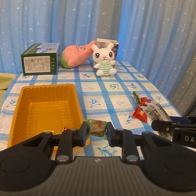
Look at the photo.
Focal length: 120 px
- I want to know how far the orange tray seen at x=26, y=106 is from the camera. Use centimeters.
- roughly 38.0 cm
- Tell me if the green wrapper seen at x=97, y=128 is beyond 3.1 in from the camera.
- yes
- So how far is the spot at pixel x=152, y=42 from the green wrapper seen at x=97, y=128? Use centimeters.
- roughly 96.4 cm
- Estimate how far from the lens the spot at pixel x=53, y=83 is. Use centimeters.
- roughly 55.5 cm
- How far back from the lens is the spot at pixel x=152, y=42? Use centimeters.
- roughly 83.1 cm
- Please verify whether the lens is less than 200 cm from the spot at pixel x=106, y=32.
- yes
